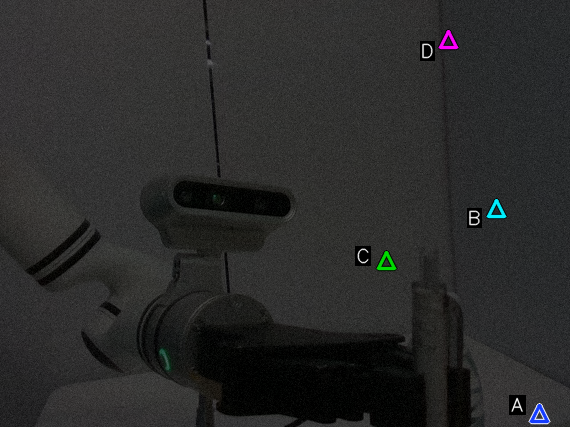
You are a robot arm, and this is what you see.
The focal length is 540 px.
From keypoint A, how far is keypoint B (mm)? 268 millimeters
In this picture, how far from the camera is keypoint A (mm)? 577 millimeters
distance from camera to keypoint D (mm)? 803 millimeters
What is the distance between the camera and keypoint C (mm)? 838 millimeters
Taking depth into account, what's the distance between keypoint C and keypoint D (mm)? 342 millimeters
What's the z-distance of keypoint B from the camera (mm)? 731 millimeters
